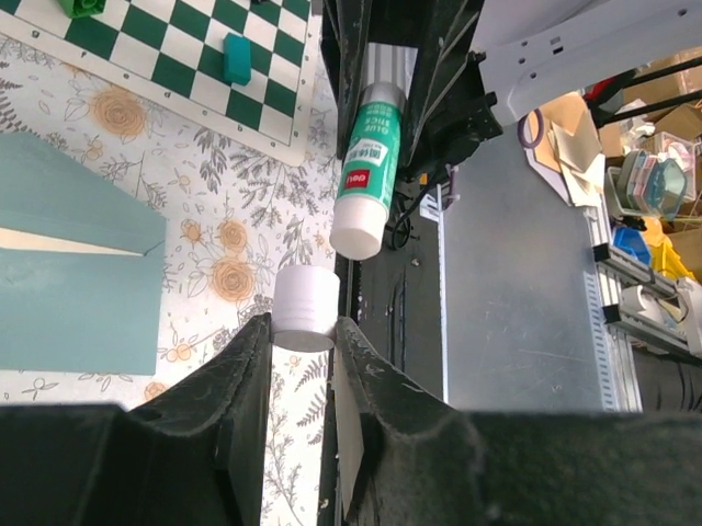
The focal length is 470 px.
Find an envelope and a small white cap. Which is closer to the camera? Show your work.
Envelope: pixel (4, 251), depth ≈ 32.5 cm
Small white cap: pixel (305, 306), depth ≈ 13.3 cm
Compare the depths: 13.3 < 32.5
Closer: small white cap
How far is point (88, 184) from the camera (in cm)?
37.0
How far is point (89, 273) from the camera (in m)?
0.35
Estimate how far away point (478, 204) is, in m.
0.66
